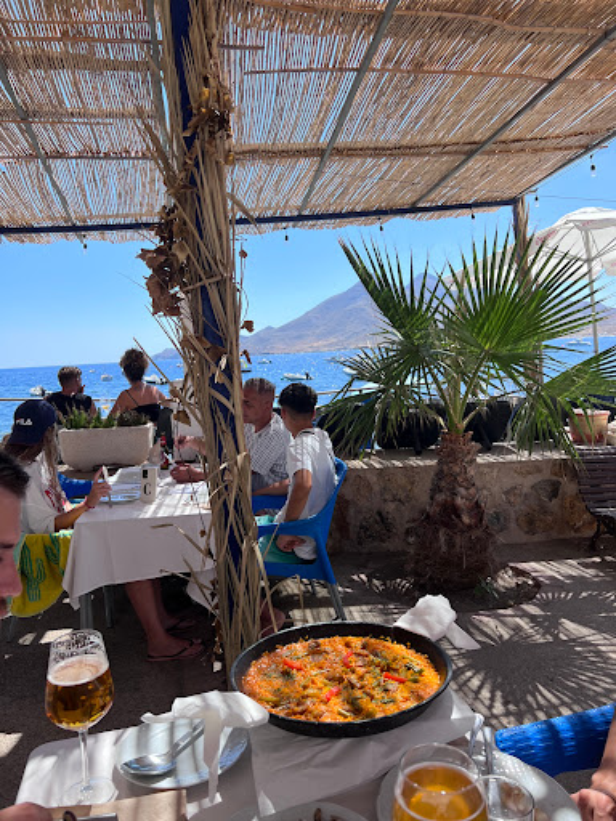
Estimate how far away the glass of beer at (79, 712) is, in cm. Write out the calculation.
Edges: (79, 630), (81, 804)
Actual span ≈ 29.1 cm
Span in the image = √((81 − 79)² + (804 − 630)²) = 174 px
Focal length ≈ 660 px
Depth = focal length × actual span / span in the image = 660 × 29.1 / 174 = 110.4 cm
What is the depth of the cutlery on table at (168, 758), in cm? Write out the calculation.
Edges: (121, 769), (203, 725)
Actual span ≈ 14.2 cm
Span in the image = √((203 − 121)² + (769 − 725)²) = 93 px
Depth = focal length × actual span / span in the image = 660 × 14.2 / 93 = 100.8 cm
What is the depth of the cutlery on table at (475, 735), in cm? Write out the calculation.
Edges: (480, 713), (469, 755)
Actual span ≈ 6.2 cm
Span in the image = √((480 − 469)² + (755 − 713)²) = 43 px
Depth = focal length × actual span / span in the image = 660 × 6.2 / 43 = 95.2 cm
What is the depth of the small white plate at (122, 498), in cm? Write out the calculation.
Edges: (101, 499), (140, 496)
Actual span ≈ 17.5 cm
Span in the image = √((140 − 101)² + (499 − 496)²) = 39 px
Depth = focal length × actual span / span in the image = 660 × 17.5 / 39 = 296.2 cm
